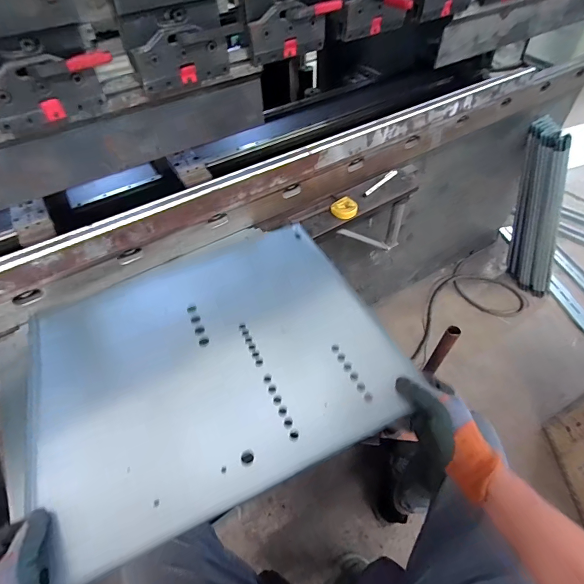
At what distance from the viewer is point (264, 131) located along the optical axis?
1.081 metres

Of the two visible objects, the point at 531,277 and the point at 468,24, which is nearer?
the point at 468,24

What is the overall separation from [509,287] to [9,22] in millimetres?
1966

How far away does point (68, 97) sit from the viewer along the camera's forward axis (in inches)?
21.12

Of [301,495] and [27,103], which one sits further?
[301,495]

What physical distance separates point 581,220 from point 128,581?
9.437 feet

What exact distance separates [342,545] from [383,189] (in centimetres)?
103.7

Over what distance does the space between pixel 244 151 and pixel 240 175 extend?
9.57 inches

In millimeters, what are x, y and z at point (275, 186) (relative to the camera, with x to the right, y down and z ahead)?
(-39, -250, 870)

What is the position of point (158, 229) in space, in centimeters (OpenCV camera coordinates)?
(-27.5, -12.8, 75.3)

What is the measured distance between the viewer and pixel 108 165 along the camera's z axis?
2.145ft

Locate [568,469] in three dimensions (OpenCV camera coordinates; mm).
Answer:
(883, 568, 1174)

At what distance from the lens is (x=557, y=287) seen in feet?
5.735

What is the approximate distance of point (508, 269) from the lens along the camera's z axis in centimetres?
183.5

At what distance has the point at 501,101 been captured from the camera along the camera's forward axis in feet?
3.997

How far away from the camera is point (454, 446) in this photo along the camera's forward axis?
17.43 inches

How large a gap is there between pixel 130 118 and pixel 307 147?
1.387 feet

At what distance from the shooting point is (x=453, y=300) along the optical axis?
171.7cm

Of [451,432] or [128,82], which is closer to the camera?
[451,432]

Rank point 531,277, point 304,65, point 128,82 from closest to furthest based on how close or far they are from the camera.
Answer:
point 128,82, point 531,277, point 304,65

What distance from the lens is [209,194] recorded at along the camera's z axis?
79.4 cm

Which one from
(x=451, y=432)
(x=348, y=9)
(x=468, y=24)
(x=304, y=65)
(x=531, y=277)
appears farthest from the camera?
(x=304, y=65)

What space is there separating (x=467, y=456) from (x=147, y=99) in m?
0.700
